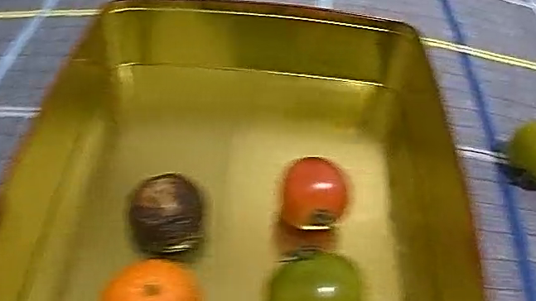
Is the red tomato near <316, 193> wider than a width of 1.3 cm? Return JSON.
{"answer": true}
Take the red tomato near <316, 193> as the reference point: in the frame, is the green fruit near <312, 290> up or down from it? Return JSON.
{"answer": "down"}
